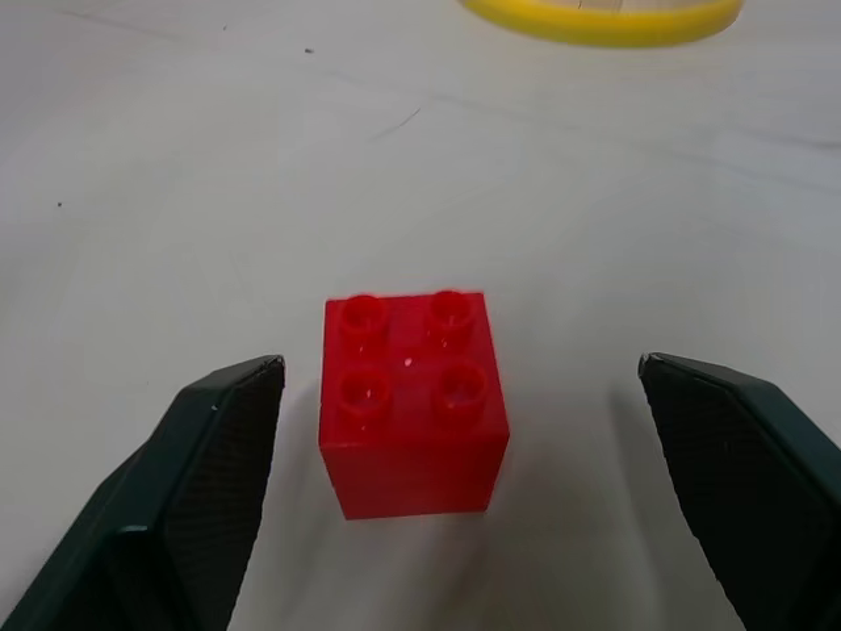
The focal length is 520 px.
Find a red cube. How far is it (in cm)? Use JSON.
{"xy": [413, 400], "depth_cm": 8.4}
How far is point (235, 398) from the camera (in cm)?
7.4
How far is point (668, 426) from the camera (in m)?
0.089
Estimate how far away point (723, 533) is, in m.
0.073
